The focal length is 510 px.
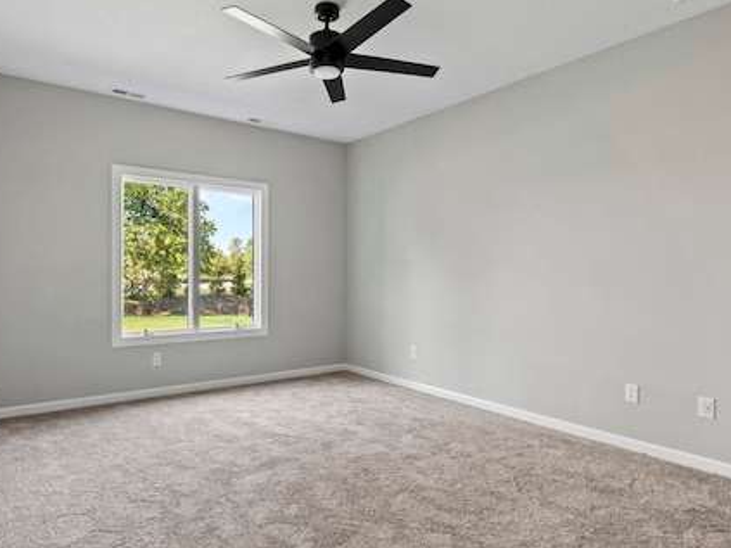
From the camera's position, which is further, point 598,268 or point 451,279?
point 451,279

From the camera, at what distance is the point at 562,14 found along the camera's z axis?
125 inches

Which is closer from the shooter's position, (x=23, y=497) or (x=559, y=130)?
(x=23, y=497)

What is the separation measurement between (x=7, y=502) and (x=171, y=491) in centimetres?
82

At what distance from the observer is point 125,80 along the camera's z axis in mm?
4024

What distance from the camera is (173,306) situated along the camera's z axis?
193 inches

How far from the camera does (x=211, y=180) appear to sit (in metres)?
5.03

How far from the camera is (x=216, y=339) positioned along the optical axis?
5091 millimetres

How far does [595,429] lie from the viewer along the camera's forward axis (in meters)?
3.75

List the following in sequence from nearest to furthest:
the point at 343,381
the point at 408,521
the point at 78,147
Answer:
the point at 408,521
the point at 78,147
the point at 343,381

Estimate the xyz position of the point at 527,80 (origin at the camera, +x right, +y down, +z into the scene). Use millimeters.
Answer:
(1301, -1565, 4175)

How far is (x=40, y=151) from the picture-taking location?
160 inches

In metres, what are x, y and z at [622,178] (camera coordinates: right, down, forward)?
(1.76, -0.66, 3.62)

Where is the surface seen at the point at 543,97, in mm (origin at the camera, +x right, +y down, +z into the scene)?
(1390, -1389, 4078)

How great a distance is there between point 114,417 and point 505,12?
4.07 meters

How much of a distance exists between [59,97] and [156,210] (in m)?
1.24

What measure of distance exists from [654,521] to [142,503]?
8.28 feet

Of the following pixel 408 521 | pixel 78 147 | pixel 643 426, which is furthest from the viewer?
pixel 78 147

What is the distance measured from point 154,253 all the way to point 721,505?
4.58 metres

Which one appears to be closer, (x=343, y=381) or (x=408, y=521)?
(x=408, y=521)

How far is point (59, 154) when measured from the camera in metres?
4.16

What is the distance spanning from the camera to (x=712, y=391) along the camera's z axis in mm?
3214

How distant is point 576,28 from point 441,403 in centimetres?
310
